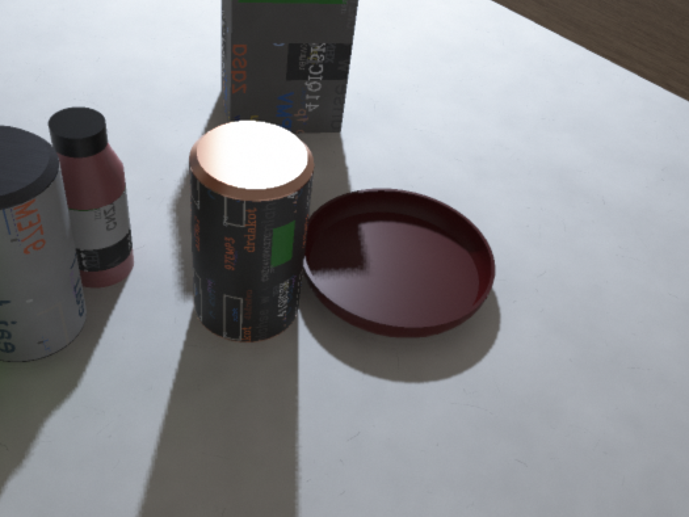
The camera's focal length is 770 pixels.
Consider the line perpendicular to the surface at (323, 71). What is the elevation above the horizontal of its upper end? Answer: around 0 degrees
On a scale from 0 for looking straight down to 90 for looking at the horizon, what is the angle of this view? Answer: around 46 degrees
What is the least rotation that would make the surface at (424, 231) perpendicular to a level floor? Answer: around 90 degrees
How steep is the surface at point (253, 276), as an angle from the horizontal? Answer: around 90 degrees
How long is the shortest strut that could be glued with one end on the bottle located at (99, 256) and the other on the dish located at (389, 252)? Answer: around 10.7 cm
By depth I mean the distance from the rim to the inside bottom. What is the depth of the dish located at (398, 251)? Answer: around 1.6 cm
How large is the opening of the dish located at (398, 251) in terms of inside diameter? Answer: around 12.8 cm
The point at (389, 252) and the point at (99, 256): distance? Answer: around 19.2 cm
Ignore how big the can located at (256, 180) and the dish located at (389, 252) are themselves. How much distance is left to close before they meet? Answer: around 0.6 cm
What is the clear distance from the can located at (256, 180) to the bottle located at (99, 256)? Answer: around 4.7 cm
